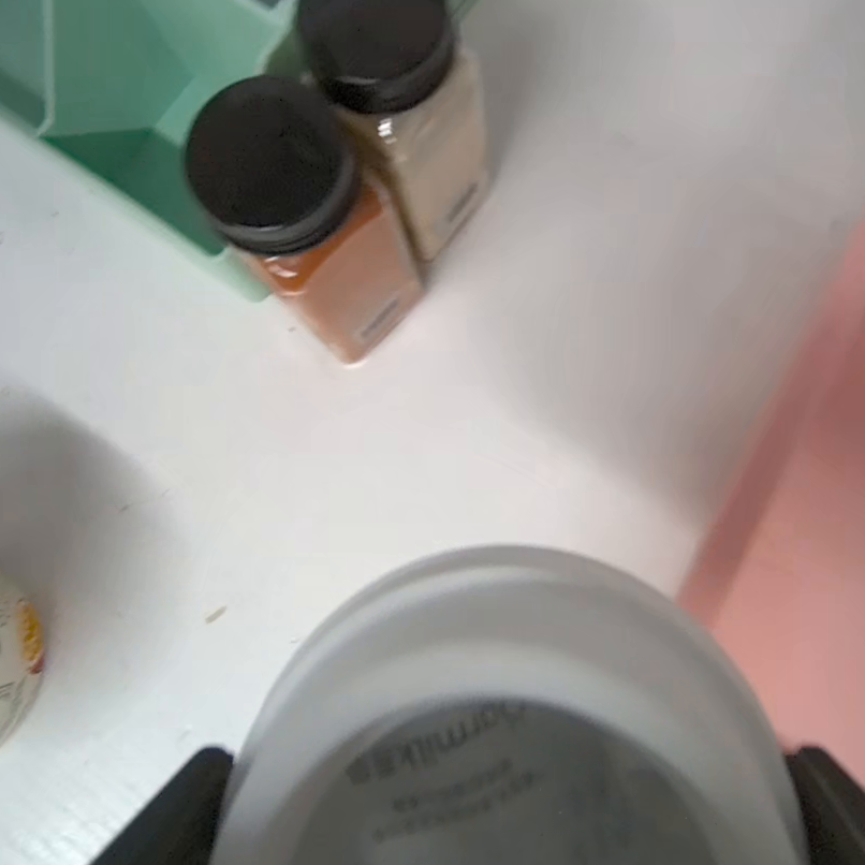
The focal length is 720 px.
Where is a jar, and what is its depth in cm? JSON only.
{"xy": [290, 200], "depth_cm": 18.2}
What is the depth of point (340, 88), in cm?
19.2
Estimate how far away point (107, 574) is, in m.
0.26
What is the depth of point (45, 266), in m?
0.29
